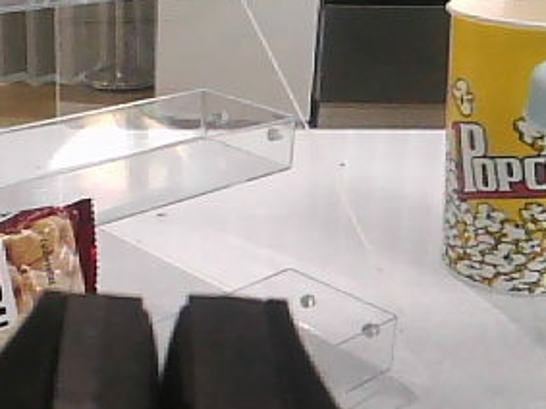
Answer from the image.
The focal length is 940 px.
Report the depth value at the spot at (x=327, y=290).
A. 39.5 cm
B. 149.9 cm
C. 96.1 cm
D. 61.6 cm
D
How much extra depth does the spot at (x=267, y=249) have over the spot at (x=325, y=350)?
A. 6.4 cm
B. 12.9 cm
B
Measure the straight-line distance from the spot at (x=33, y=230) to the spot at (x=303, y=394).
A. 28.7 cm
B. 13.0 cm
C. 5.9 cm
A
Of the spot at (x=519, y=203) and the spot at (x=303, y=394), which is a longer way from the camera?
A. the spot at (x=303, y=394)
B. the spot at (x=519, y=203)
B
